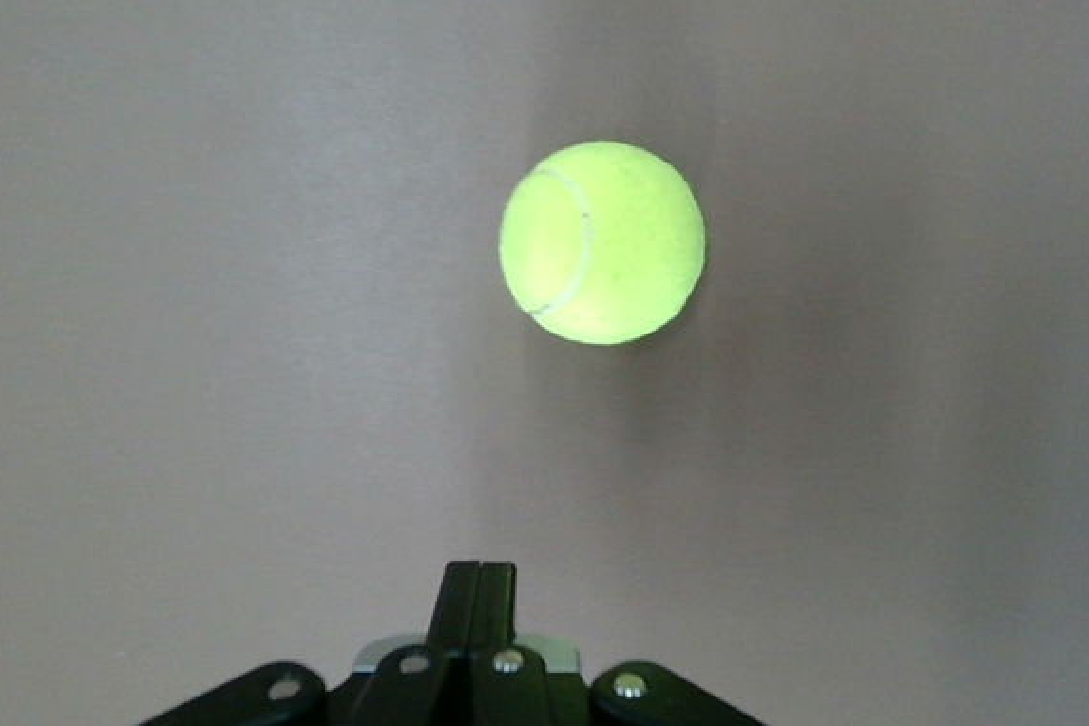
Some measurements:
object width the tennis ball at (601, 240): 6.2 cm
